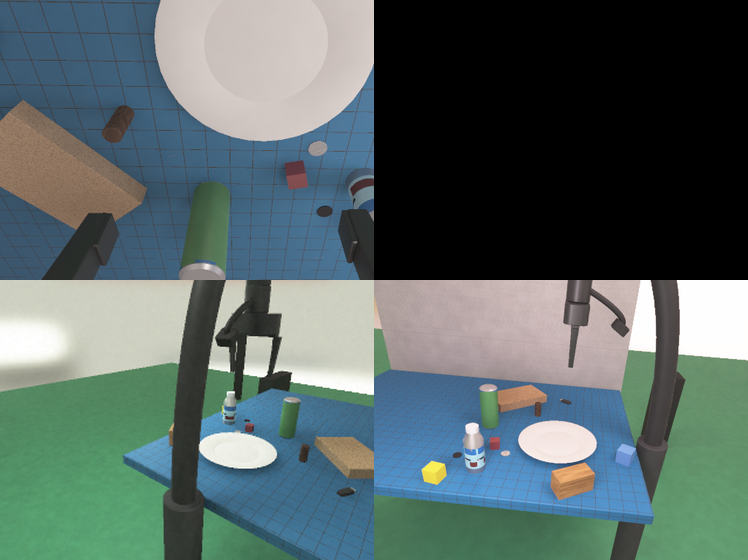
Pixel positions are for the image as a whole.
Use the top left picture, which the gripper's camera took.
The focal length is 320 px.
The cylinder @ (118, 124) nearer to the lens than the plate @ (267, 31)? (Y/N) N.
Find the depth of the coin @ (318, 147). ~39.4 centimetres.
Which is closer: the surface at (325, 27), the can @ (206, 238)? The surface at (325, 27).
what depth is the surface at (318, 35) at ~30.5 centimetres.
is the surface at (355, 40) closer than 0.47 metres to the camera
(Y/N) Y.
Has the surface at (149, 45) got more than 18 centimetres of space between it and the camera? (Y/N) Y.
